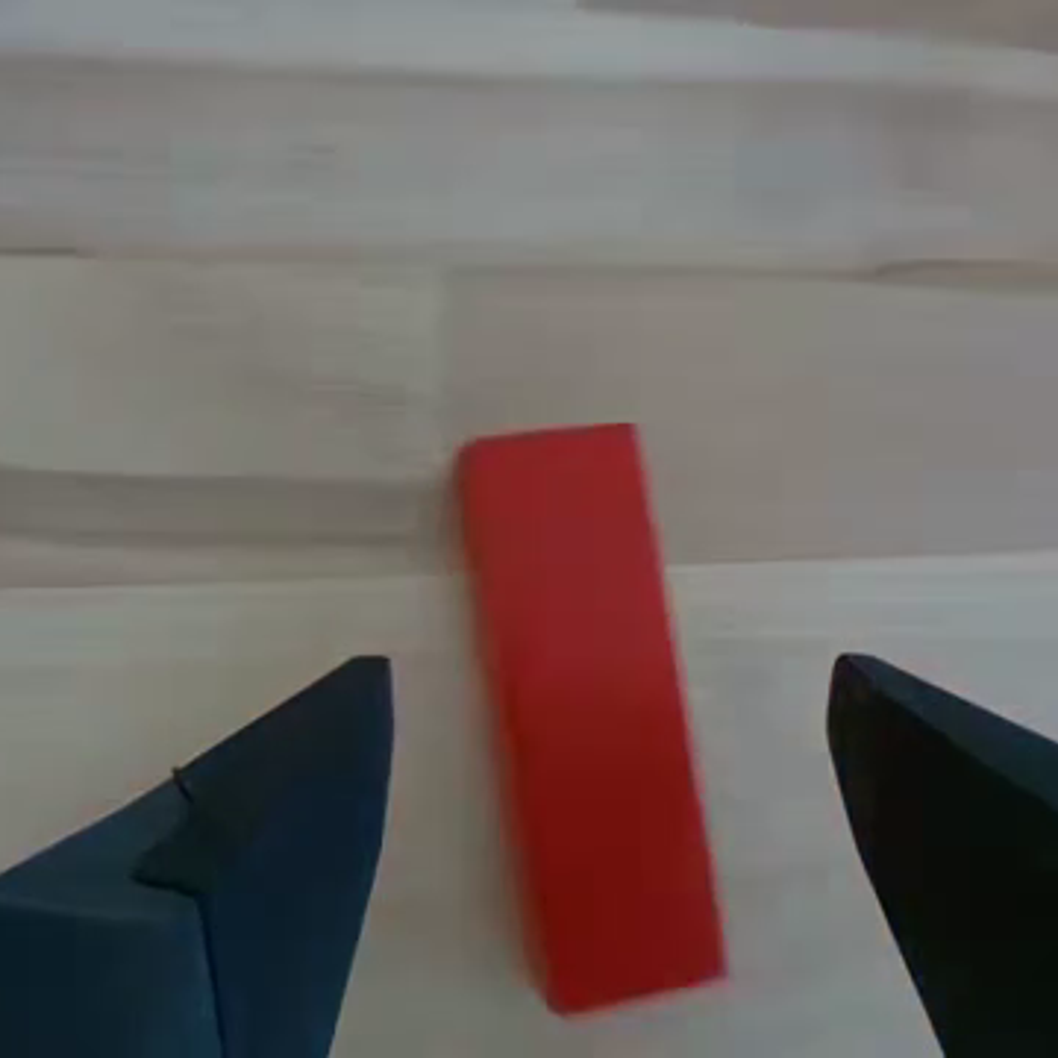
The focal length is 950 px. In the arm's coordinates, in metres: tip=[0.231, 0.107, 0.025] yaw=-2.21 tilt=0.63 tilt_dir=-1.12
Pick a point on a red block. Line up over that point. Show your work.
Red block: at (586, 706)
Spot straight below the gripper: (535, 707)
Gap right in the image ≈ 0.007 m
Gap up in the image ≈ 0.000 m
Image right, in the arm's axes = (cos(yaw), sin(yaw)) = (cos(-2.21), sin(-2.21)) = (-0.597, -0.803)
Image up, in the arm's axes = (-sin(yaw), cos(yaw)) = (0.803, -0.597)
Move = gap right · image right + gap up · image up = 0.007 · (-0.597, -0.803) + 0.000 · (0.803, -0.597) = (-0.004, -0.006) m
New position = tip + move = (0.231, 0.107) + (-0.004, -0.006) = (0.227, 0.101) m
Length of the move = √((-0.004)² + (-0.006)²) = 0.007 m
Lined up already (within 0.02 m)? 0.007 < 0.02, so yes
